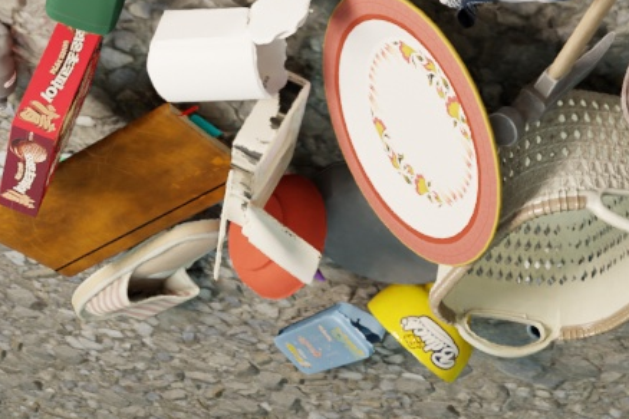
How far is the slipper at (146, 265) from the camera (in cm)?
142.9
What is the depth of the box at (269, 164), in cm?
113.8
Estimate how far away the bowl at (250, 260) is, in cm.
124.4
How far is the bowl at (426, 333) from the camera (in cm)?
134.9
